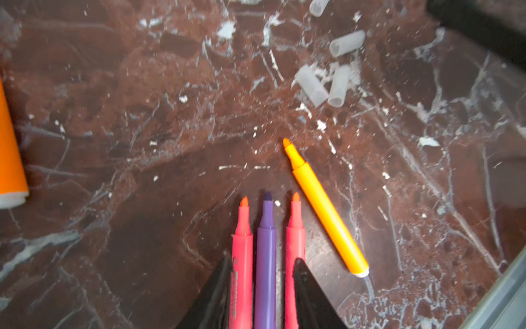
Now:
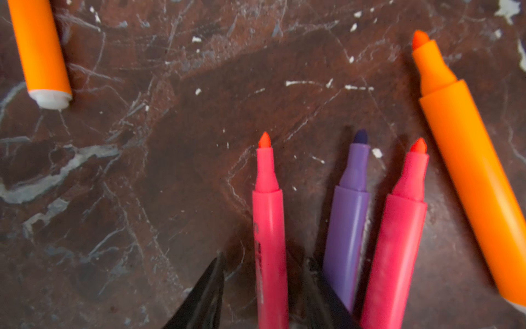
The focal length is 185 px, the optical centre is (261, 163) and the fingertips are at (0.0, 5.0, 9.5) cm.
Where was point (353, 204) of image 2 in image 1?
[268, 237]
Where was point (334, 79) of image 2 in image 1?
[247, 163]
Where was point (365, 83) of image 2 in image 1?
[265, 164]
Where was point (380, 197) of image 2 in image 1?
[283, 230]
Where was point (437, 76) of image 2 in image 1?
[296, 161]
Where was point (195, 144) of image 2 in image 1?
[154, 217]
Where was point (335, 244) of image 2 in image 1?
[261, 267]
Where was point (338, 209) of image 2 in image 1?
[261, 242]
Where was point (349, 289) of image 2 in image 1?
[273, 295]
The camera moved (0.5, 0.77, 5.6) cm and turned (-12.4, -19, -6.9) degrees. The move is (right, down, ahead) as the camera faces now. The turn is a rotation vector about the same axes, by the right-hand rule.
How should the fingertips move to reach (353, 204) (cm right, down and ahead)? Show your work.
In image 1: (268, 237)
Lens distortion: small
Without the rotation = (268, 237) rotated by (12.4, 19, 6.9) degrees = (323, 200)
Disparity in x = 323 − 353 = -30 px
Pixels from centre = 323 − 261 = 62 px
Depth = (focal length × move right − pixels from centre × move ahead) / disparity = (185 × 0.5 − 62 × 5.6) / (-30) = (92.5 − 347.2) / (-30) = -254.7 / (-30) = 8.5 cm
Right of the camera = (x − centre x) × depth / focal length = (353 − 261) × 8.5 / 185 = 4.2 cm
Down from the camera = (y − centre y) × depth / focal length = (204 − 163) × 8.5 / 185 = 1.9 cm
Offset = (right, down, depth) − fingertips = (4.2, 1.9, 8.5) − (0.0, 5.0, 9.5) = (4.2, -3.1, -1.0) cm
Between the fingers? no
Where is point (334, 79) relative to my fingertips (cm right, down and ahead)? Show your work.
In image 1: (247, 163)
Lens distortion: small, but non-square pixels can throw off triangulation
Depth ≈ 9.2 cm
Right of the camera ≈ 3.6 cm
Down from the camera ≈ -4.0 cm
Offset = (right, down, depth) − fingertips = (3.6, -4.0, 9.2) − (0.0, 5.0, 9.5) = (3.6, -9.0, -0.3) cm
Between the fingers? no
